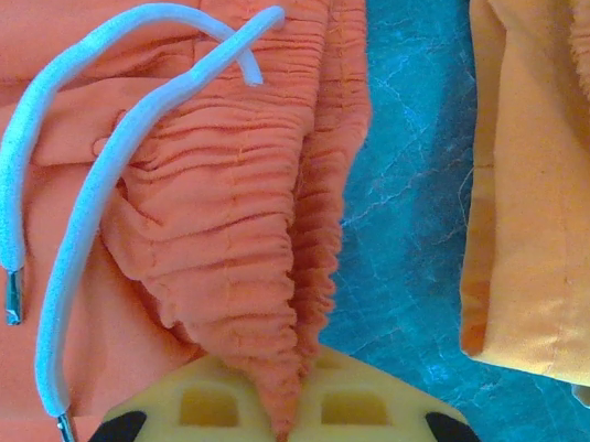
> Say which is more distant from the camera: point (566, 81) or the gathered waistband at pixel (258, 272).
Point (566, 81)
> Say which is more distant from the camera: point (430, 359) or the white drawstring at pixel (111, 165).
Point (430, 359)
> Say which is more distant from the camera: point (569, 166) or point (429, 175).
Point (429, 175)
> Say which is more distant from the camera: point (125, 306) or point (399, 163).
Point (399, 163)
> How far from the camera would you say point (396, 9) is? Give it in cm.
16.5 centimeters
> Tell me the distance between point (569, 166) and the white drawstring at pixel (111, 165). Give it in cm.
12.9 centimeters
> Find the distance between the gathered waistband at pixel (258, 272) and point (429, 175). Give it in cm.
11.7 centimeters
